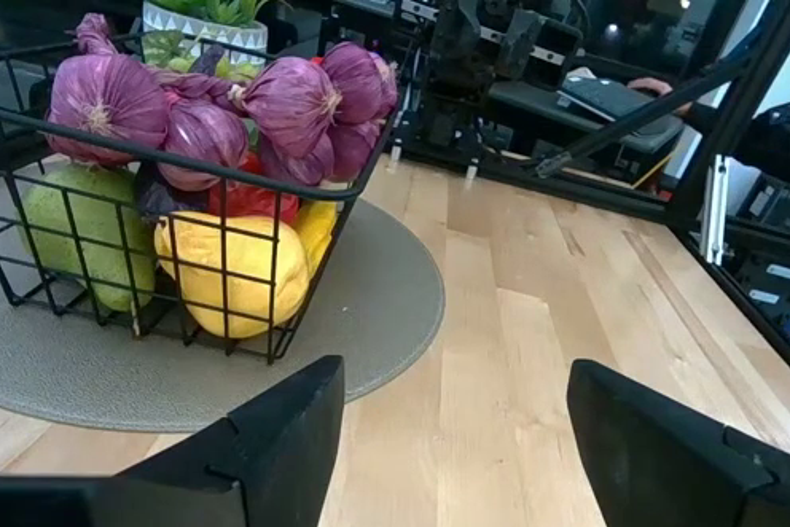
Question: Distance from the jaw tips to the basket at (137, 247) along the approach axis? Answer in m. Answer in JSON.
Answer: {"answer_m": 0.19}

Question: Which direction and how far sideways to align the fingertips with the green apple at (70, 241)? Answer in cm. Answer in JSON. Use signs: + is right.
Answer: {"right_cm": -20}

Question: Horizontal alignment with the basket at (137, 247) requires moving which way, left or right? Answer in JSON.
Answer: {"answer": "left"}

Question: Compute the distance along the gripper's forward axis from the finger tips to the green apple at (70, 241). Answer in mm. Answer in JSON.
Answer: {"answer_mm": 183}

